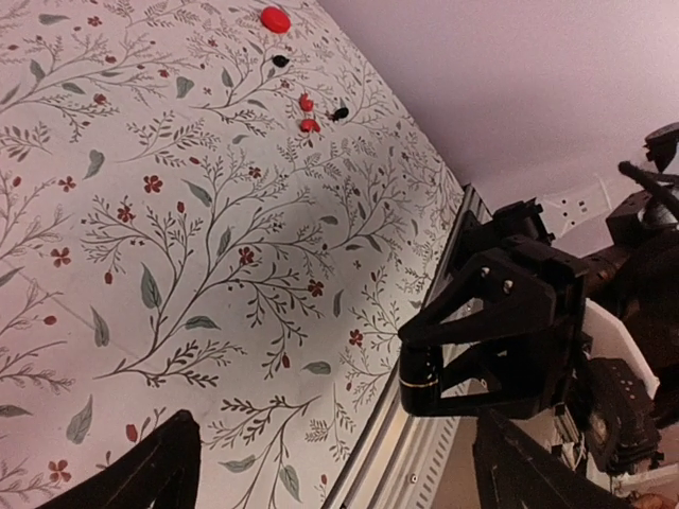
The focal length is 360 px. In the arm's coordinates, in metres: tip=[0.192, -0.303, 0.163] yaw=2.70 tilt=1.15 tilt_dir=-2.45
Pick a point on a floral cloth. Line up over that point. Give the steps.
Floral cloth: at (220, 262)
Spot straight below the gripper: (167, 424)
Offset right in the picture ≈ 0.022 m
Offset up in the picture ≈ 0.126 m
Picture right, in the arm's axes = (cos(yaw), sin(yaw)) = (cos(2.70), sin(2.70)) = (-0.904, 0.427)
Picture up, in the arm's axes = (-sin(yaw), cos(yaw)) = (-0.427, -0.904)
Move = offset right × picture right + offset up × picture up = 0.022 × (-0.904, 0.427) + 0.126 × (-0.427, -0.904) = (-0.074, -0.105) m
Target = tip + move = (0.192, -0.303) + (-0.074, -0.105) = (0.118, -0.408) m
Length of the move = √((-0.074)² + (-0.105)²) = 0.128 m
Lined up before the move (within 0.02 m)? 0.128 ≥ 0.02, so no
